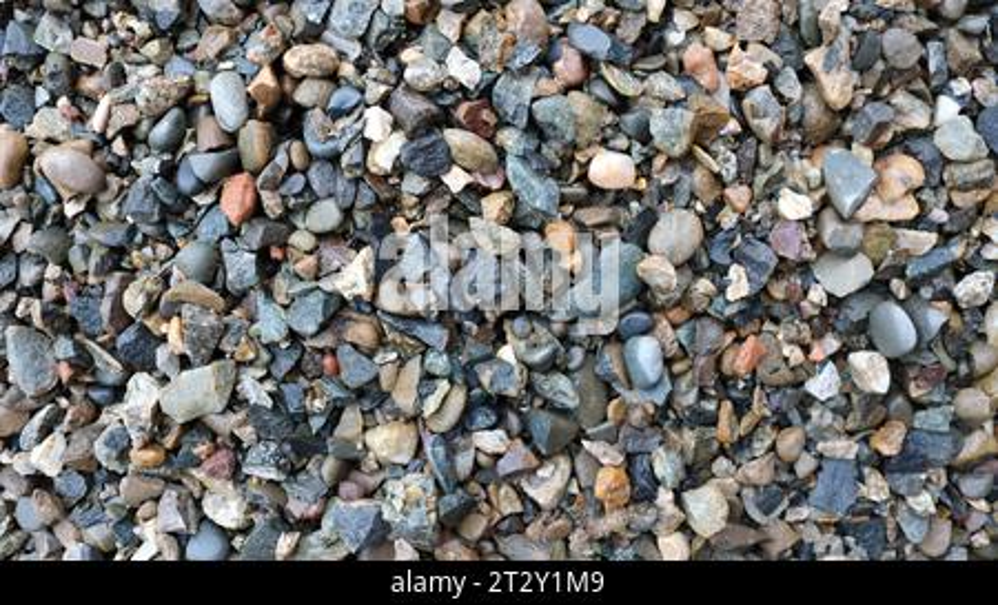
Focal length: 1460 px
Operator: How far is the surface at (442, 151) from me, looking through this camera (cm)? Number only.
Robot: 44.3
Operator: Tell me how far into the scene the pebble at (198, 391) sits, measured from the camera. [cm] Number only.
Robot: 45.4
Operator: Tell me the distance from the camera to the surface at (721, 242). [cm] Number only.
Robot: 45.1
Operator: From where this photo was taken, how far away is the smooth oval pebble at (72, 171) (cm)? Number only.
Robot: 46.1
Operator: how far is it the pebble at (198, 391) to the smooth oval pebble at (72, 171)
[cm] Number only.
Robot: 8.1
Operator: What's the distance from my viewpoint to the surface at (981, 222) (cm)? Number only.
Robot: 46.0
